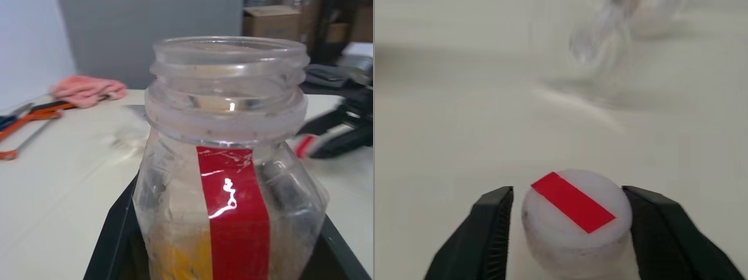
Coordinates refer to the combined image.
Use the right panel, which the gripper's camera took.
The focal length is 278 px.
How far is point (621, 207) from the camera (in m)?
0.088
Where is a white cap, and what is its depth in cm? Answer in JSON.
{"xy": [577, 210], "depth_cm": 8.6}
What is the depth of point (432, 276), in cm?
6.1
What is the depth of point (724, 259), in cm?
6.4
